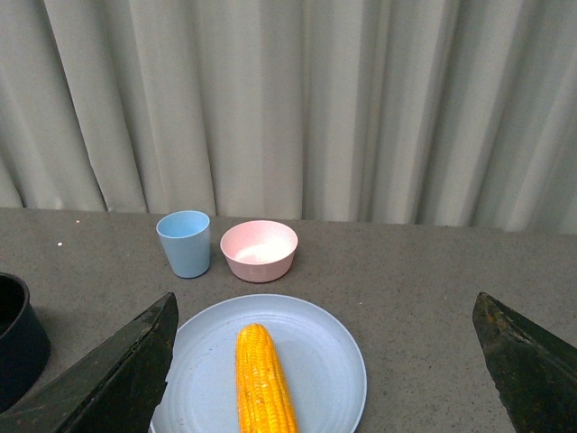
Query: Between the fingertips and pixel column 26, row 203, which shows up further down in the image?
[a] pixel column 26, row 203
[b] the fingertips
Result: [b] the fingertips
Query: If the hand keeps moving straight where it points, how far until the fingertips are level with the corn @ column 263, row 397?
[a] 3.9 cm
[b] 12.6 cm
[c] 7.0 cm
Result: [b] 12.6 cm
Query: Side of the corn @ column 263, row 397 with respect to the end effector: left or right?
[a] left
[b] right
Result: [a] left
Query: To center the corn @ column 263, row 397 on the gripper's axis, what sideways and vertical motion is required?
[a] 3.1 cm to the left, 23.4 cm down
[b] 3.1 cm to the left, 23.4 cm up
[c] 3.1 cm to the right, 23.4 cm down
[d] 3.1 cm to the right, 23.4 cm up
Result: [a] 3.1 cm to the left, 23.4 cm down
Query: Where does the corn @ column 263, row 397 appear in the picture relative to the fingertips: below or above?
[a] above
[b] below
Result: [b] below
